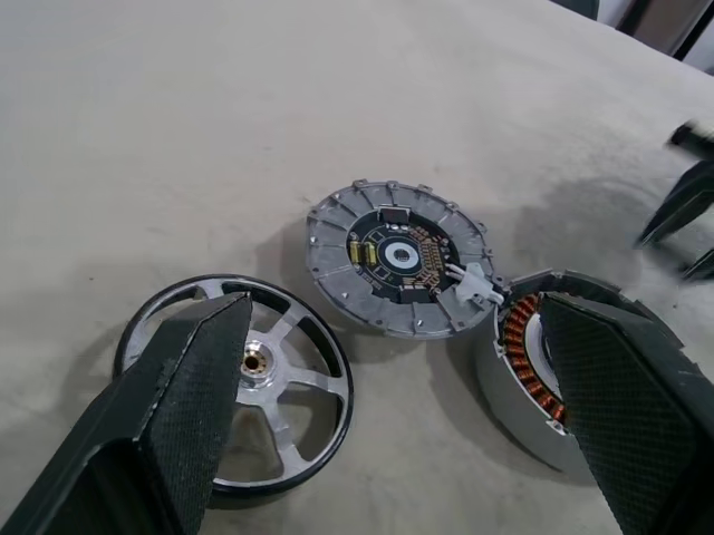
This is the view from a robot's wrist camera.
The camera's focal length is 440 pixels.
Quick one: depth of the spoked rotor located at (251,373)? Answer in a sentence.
That's 0.152 metres.
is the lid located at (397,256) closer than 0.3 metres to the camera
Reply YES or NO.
YES
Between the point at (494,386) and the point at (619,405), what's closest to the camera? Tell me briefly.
the point at (619,405)
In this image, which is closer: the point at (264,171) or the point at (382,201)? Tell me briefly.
Closer: the point at (382,201)
